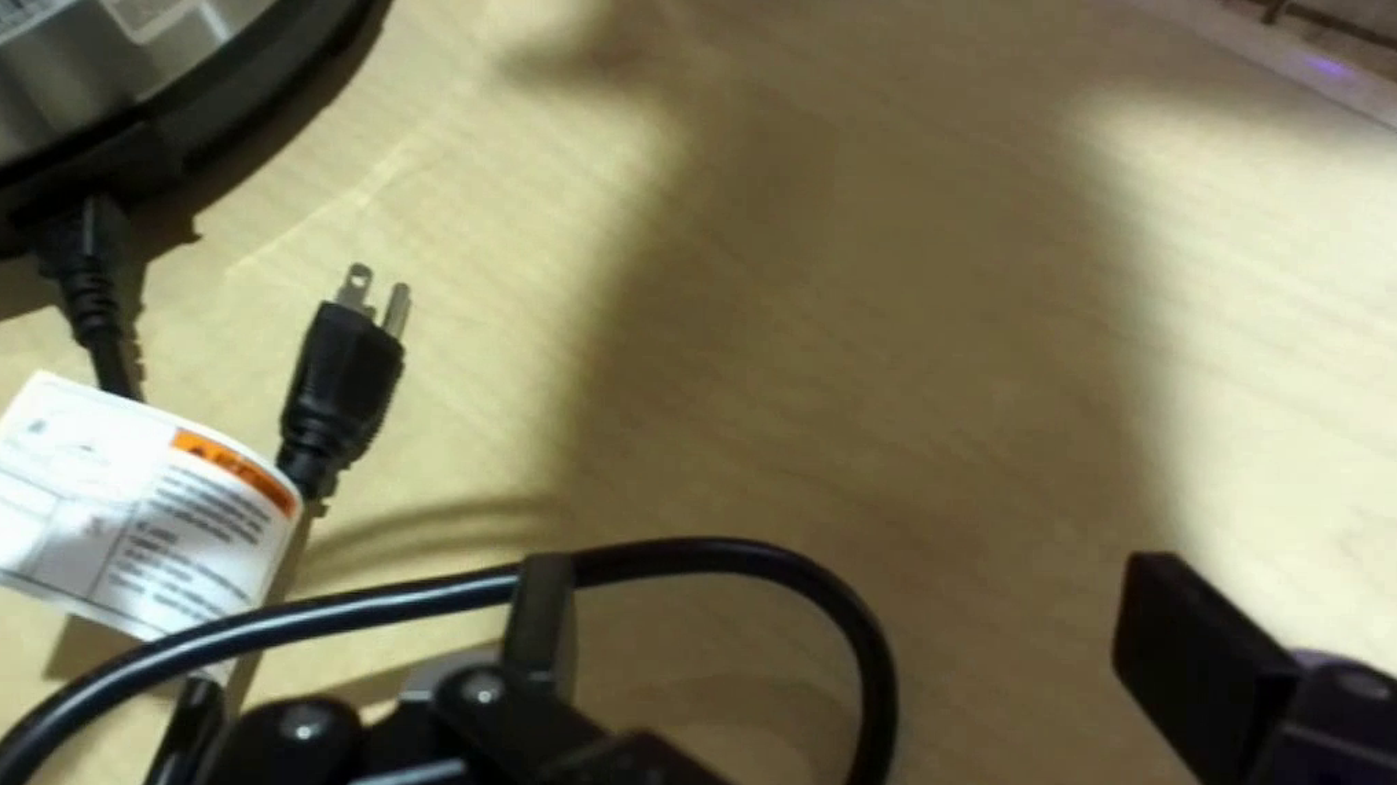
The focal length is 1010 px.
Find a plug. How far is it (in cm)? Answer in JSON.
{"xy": [349, 355], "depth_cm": 21.9}
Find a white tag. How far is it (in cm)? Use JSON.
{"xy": [117, 513], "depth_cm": 20.5}
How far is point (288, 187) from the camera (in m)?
0.303
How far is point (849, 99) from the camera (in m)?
0.290
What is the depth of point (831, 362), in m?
0.257
